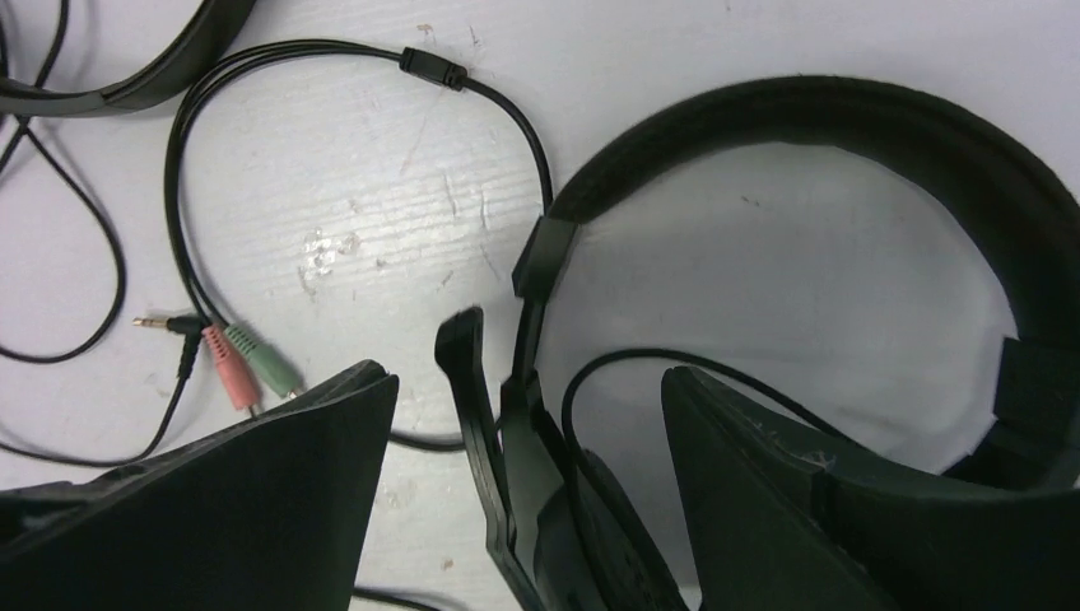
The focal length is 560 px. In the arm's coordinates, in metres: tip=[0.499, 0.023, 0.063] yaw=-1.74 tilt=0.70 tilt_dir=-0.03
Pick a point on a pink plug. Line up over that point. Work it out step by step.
Pink plug: at (234, 374)
Spot straight below the gripper: (530, 360)
Offset right in the image: about -0.115 m
Offset up in the image: about -0.019 m
Image right, in the arm's axes = (cos(yaw), sin(yaw)) = (cos(-1.74), sin(-1.74)) = (-0.168, -0.986)
Image up, in the arm's axes = (-sin(yaw), cos(yaw)) = (0.986, -0.168)
Move = offset right * image right + offset up * image up = -0.115 * (-0.168, -0.986) + (-0.019) * (0.986, -0.168) = (0.001, 0.117) m
New position = tip + move = (0.499, 0.023) + (0.001, 0.117) = (0.500, 0.140) m
Length of the move = sqrt(0.001^2 + 0.117^2) = 0.117 m
Lined up already (within 0.02 m)? 0.117 >= 0.02, so no
